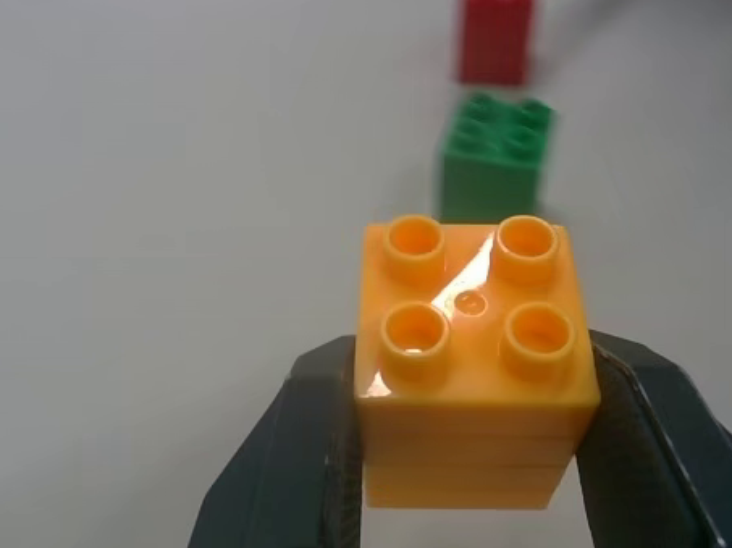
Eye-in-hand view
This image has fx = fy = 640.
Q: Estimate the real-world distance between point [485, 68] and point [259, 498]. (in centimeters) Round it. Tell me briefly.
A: I get 23cm.
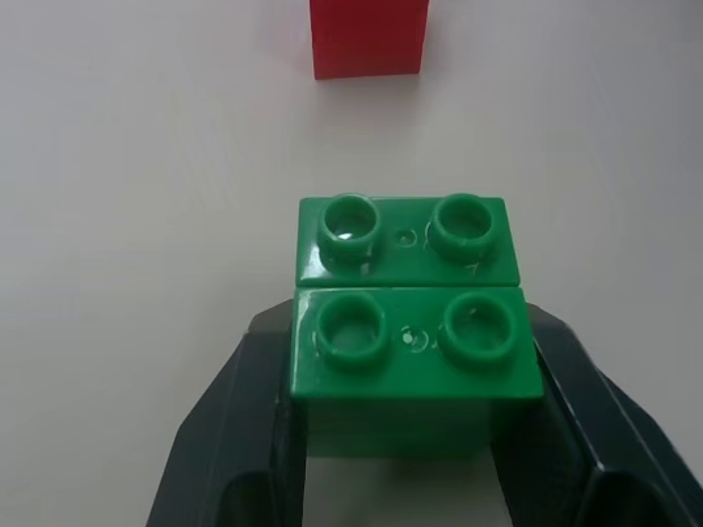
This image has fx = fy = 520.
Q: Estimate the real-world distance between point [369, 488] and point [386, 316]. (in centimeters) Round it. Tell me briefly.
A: I get 4cm.
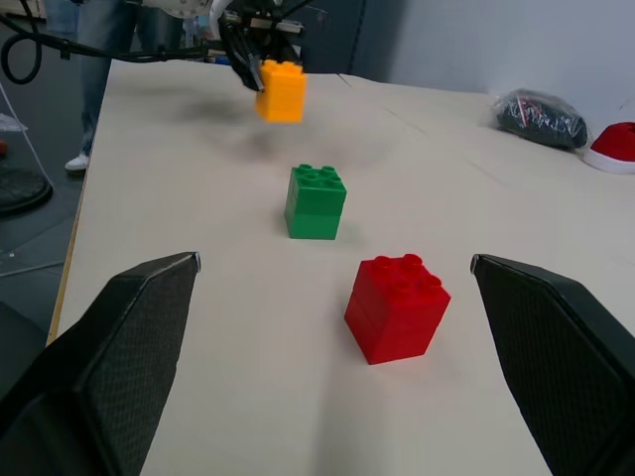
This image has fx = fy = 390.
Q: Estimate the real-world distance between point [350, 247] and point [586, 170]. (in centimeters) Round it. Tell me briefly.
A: I get 45cm.
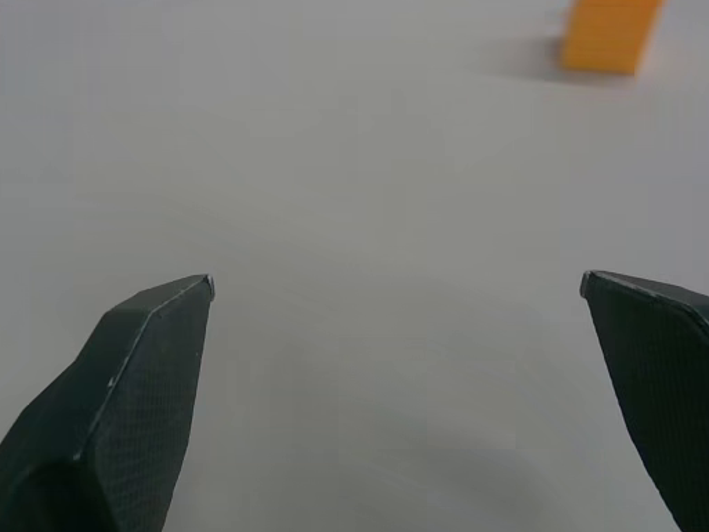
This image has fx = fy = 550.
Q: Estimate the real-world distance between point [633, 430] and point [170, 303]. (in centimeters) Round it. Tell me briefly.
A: I get 7cm.
